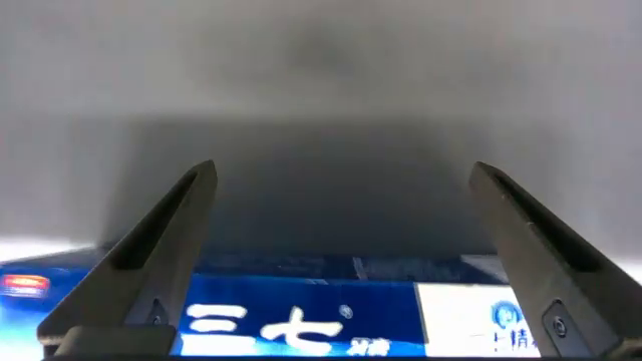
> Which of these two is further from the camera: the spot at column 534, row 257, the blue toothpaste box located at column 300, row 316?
My answer is the blue toothpaste box located at column 300, row 316.
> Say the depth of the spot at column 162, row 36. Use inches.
7.5 in.
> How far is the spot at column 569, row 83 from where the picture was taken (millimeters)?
The camera is 181 mm from the spot at column 569, row 83.
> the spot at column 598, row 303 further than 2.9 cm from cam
Yes
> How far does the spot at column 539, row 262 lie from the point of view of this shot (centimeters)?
The spot at column 539, row 262 sits about 8.5 cm away.
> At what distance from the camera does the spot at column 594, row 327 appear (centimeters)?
Around 6.8 cm.
